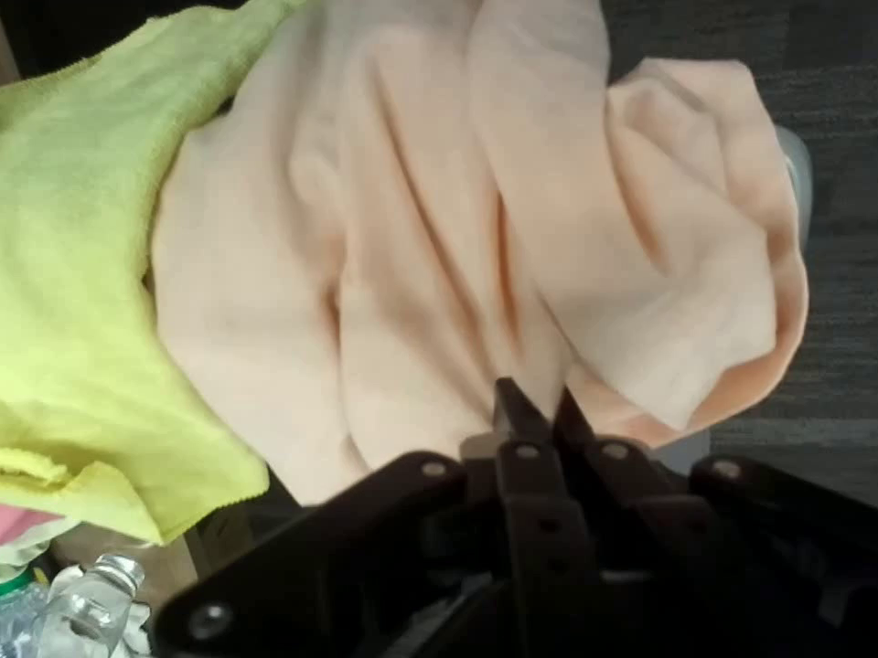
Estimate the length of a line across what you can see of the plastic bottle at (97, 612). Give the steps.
True size ≈ 9.2 cm
Edge pixels: (55, 596), (126, 623)
Size in the image = √((126 - 55)² + (623 - 596)²) = 76 px
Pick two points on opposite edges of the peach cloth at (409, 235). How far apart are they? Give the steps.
True size ≈ 17.8 cm
Edge pixels: (154, 278), (786, 174)
Size in the image = √((786 - 154)² + (278 - 174)²) = 640 px
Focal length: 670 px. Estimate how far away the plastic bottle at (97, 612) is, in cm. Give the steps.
Depth = focal length · true size / size in the image = 670 · 9.2 / 76 = 81.1 cm
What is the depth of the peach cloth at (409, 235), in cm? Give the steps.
Depth = focal length · true size / size in the image = 670 · 17.8 / 640 = 18.6 cm
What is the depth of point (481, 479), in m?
0.127
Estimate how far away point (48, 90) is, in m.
0.321
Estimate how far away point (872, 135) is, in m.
1.216
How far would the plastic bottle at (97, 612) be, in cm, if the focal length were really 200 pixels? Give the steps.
Depth = focal length · true size / size in the image = 200 · 9.2 / 76 = 24.2 cm
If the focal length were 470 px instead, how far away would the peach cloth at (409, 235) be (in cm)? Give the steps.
Depth = focal length · true size / size in the image = 470 · 17.8 / 640 = 13.1 cm
